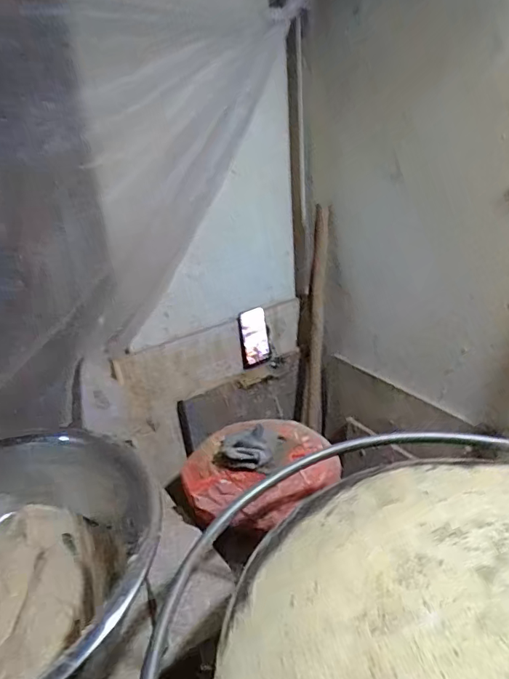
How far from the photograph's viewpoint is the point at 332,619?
0.560 metres

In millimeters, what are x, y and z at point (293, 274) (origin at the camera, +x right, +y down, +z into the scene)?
(111, -186, 1394)

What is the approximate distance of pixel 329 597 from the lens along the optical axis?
584 millimetres

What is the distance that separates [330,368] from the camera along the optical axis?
139.7cm

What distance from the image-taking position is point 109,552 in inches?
36.18

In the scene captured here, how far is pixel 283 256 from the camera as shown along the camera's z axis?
1.359 meters

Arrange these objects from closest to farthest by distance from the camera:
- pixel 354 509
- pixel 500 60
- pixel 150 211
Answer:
pixel 354 509, pixel 500 60, pixel 150 211

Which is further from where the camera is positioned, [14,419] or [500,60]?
[14,419]

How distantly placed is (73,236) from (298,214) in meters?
0.576

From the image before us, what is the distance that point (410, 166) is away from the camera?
1.143 meters

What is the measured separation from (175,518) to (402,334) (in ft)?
2.383

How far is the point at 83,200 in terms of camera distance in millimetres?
996

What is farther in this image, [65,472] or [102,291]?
[102,291]

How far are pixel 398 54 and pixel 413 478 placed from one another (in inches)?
38.34

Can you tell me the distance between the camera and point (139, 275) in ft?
3.720

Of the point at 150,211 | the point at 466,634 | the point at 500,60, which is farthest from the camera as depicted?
the point at 150,211

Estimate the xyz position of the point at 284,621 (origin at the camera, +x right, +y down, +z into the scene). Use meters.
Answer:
(0.035, 0.325, 0.562)

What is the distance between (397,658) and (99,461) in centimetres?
66.4

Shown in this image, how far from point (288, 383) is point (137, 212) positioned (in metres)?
0.620

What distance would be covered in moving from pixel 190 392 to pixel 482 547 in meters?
0.802

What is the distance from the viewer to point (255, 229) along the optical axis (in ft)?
4.198

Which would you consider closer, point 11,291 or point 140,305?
point 11,291

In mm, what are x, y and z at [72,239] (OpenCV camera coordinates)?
(-395, -217, 1057)
